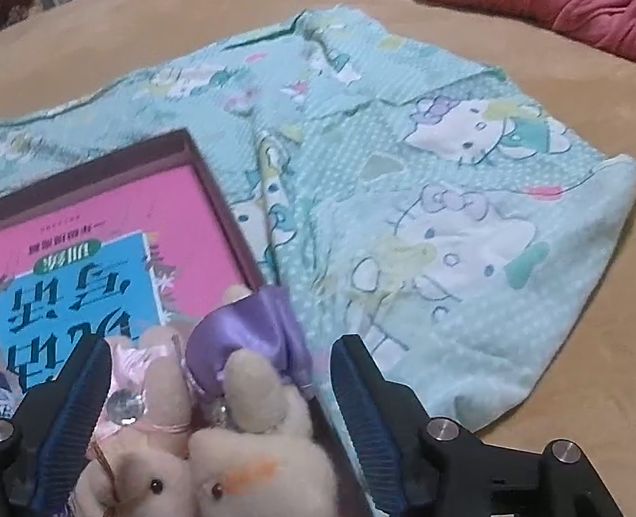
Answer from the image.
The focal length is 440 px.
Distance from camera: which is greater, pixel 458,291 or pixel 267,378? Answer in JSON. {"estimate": "pixel 458,291"}
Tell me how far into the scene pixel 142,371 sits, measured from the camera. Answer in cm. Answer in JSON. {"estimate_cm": 16.3}
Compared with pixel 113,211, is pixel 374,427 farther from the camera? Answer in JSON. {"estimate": false}
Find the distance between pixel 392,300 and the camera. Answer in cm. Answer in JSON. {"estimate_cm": 21.1}
